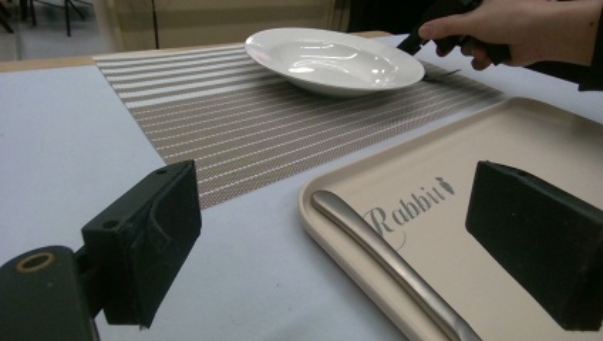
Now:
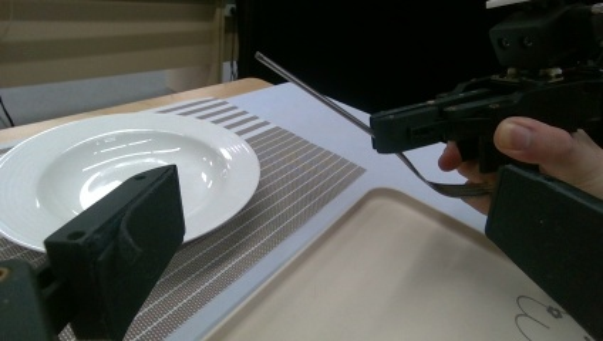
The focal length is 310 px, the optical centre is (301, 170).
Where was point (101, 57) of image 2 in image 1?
[231, 26]
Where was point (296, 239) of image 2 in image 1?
[451, 119]
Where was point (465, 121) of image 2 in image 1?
out of view
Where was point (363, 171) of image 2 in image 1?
[501, 93]
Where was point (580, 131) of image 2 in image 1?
out of view
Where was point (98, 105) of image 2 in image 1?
hidden
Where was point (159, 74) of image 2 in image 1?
hidden
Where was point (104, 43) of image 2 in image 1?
[235, 14]
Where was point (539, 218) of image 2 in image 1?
on the gripper
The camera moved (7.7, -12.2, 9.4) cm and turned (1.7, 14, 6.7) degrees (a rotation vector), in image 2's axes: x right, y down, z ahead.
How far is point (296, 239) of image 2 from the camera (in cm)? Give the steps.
Same point in image 1: (451, 119)
Lens distortion: small
Without the rotation = (451, 119) rotated by (-1.7, -14, -6.7) degrees = (360, 121)
Shift in y = 121 − 239 = -118 px
Pixels from centre = 121 − 170 = -49 px
Depth = (focal length × move down − pixels from centre × move ahead) ÷ shift = (310 × (-12.2) − (-49) × 9.4) ÷ (-118) = (-3782 − (-460.6)) ÷ (-118) = -3321.4 ÷ (-118) = 28.1 cm
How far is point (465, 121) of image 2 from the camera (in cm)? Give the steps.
Same point in image 1: out of view, so can't triangulate
Estimated depth ≈ 18.5 cm
